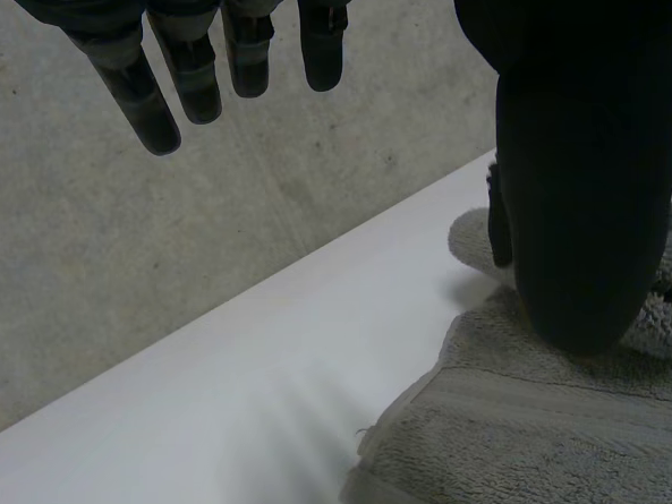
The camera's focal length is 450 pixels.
depth reading for the point at column 232, row 99 = 26.3 inches.
the point at column 295, row 301 camera distance = 22.8 inches.
the point at column 137, row 387 depth estimate = 21.4 inches.
